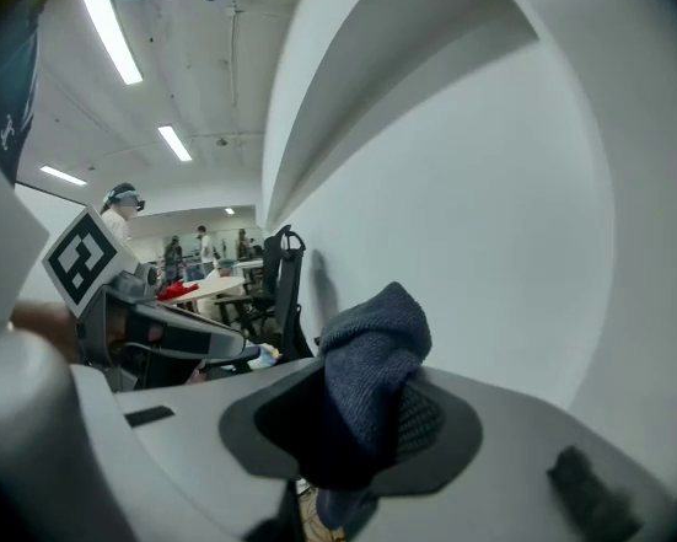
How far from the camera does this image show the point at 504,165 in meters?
0.17

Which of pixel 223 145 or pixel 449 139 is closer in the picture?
pixel 449 139

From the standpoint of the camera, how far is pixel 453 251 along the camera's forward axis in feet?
0.91

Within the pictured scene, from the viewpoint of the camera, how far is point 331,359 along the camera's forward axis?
8.7 centimetres

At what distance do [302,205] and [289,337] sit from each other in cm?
80.9

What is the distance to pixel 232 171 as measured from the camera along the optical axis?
3774 mm

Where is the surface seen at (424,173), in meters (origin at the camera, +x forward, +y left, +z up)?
(0.305, -0.161, 0.185)

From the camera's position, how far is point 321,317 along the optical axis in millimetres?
1123

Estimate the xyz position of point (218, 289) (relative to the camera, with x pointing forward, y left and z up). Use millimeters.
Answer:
(1415, 1006, -156)

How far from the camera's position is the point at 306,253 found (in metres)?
1.25

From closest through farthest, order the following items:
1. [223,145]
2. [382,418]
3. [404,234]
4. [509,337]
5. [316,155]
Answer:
[382,418] → [509,337] → [404,234] → [316,155] → [223,145]

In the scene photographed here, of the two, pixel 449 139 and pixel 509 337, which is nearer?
pixel 509 337

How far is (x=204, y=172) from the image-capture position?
139.41 inches

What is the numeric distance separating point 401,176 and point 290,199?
1371mm

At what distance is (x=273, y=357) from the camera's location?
91.9 cm

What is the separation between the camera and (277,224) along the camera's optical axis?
2690mm

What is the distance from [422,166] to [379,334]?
13.79 inches

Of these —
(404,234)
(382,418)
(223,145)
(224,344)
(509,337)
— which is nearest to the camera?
(382,418)

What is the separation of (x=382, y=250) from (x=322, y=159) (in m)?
0.57

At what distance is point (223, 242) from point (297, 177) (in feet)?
16.41

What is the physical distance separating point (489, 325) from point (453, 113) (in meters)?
0.35

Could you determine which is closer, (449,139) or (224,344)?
(224,344)

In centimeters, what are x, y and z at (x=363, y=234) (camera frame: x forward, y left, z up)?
(54.6, -7.3, 11.1)
